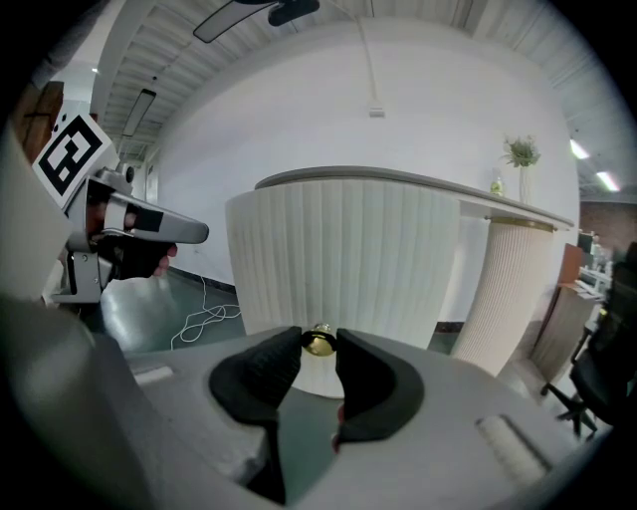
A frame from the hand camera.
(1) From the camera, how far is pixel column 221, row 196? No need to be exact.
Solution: 111 centimetres, roughly.
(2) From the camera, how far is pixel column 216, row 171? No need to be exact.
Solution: 108 centimetres, roughly.
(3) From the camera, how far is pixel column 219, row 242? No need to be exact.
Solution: 123 centimetres, roughly.
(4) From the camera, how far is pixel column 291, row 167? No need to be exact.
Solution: 87 centimetres, roughly.
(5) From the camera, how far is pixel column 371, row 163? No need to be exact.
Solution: 73 centimetres, roughly.
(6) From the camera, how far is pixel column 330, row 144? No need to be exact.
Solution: 77 centimetres, roughly.
